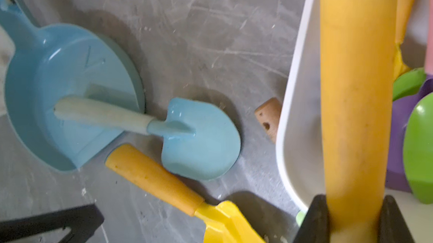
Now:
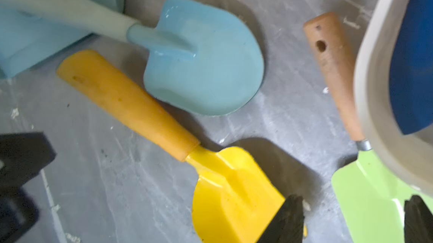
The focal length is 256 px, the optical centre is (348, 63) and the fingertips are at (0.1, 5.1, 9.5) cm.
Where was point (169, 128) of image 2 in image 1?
[181, 193]
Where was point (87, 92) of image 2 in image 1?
[125, 175]
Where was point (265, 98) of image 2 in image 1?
[245, 160]
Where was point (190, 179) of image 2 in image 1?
[201, 228]
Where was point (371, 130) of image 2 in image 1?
[290, 189]
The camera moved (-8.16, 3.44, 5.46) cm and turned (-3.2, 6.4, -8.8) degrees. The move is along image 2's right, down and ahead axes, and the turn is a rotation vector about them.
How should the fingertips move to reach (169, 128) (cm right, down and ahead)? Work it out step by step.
Same point in image 1: (181, 193)
Lens distortion: small
Without the rotation = (181, 193) rotated by (3.2, -6.4, 8.8) degrees = (123, 155)
Parallax in x = 123 − 169 = -46 px
Pixels from centre = 123 − 348 = -225 px
Depth = (focal length × move right − pixels from centre × move ahead) ÷ parallax = (256 × (-8.16) − (-225) × 5.46) ÷ (-46) = (-2088.96 − (-1228.5)) ÷ (-46) = -860.46 ÷ (-46) = 18.7 cm
Right of the camera ≈ -13.2 cm
Down from the camera ≈ 4.4 cm
From the fingertips = (right, down, depth) − fingertips = (-13.2, 4.4, 18.7) − (0.1, 5.1, 9.5) = (-13.3, -0.7, 9.2) cm
Between the fingers? no
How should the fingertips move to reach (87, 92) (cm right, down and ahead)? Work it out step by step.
Same point in image 1: (125, 175)
Lens distortion: small, but non-square pixels can throw off triangulation
Depth ≈ 17.6 cm
Right of the camera ≈ -18.1 cm
Down from the camera ≈ 1.8 cm
From the fingertips = (right, down, depth) − fingertips = (-18.1, 1.8, 17.6) − (0.1, 5.1, 9.5) = (-18.2, -3.3, 8.1) cm
Between the fingers? no
